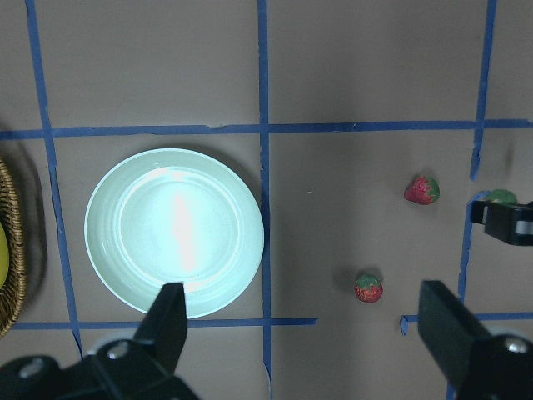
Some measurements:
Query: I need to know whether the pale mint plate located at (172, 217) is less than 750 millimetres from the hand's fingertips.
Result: yes
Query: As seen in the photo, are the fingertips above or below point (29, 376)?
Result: above
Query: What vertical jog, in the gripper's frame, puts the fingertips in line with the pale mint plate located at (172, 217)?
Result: down 41 millimetres
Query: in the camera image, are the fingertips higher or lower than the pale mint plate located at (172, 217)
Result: lower
